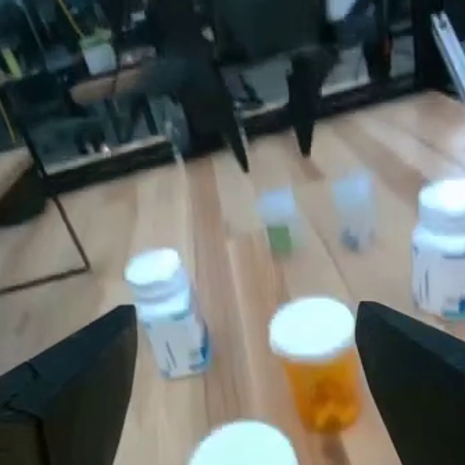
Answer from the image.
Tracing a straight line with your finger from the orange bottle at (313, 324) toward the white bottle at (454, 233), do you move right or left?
right
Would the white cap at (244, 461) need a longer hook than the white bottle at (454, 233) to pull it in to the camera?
no
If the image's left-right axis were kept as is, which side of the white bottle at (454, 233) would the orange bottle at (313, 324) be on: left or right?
left
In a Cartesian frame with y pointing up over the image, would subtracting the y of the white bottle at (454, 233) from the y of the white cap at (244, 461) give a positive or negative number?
negative
